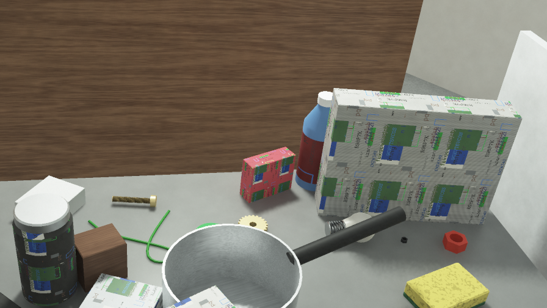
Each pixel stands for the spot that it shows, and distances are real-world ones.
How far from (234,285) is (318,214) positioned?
21.7cm

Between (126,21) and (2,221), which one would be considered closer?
(2,221)

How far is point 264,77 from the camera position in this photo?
1.346 m

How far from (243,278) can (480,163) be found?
411mm

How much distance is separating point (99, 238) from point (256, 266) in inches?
8.39

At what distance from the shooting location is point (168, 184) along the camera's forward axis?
3.463 feet

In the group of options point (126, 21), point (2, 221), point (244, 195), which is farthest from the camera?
point (126, 21)

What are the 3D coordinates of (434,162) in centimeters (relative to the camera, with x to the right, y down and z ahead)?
(24.9, 1.3, 97.9)

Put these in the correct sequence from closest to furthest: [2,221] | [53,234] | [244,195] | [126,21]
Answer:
[53,234]
[2,221]
[244,195]
[126,21]

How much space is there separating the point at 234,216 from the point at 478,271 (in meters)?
0.383

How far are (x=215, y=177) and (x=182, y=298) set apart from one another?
0.952 feet

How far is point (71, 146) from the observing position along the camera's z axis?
4.380 ft

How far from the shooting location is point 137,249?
36.02 inches

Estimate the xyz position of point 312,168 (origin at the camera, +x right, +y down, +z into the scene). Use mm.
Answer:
(65, 25, 1059)

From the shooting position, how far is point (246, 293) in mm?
861

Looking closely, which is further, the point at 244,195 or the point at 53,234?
the point at 244,195

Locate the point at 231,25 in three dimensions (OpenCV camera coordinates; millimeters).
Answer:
(-84, -256, 1265)

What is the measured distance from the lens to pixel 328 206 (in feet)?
3.338

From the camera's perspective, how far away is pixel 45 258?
0.759 meters

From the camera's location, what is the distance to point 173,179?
42.07 inches

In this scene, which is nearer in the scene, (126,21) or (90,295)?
(90,295)

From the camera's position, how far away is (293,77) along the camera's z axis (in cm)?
136.2

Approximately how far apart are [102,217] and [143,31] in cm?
42.9
